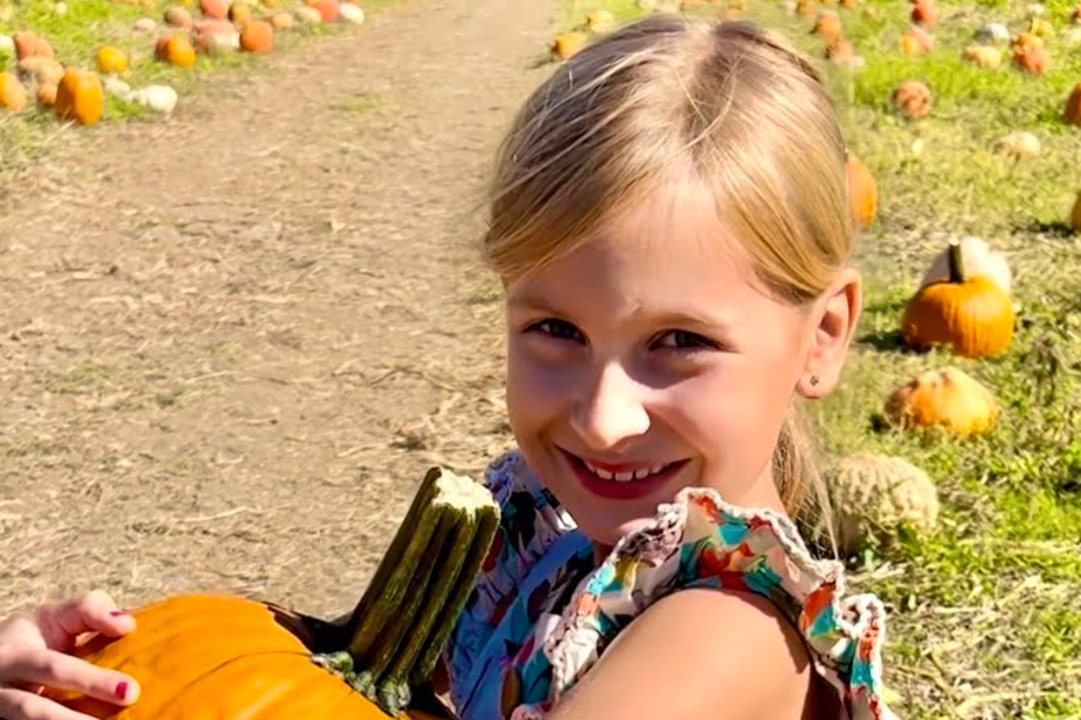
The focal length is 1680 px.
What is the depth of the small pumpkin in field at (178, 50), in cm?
1103.9
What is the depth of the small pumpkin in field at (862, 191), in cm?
754.3
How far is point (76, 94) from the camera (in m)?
9.65
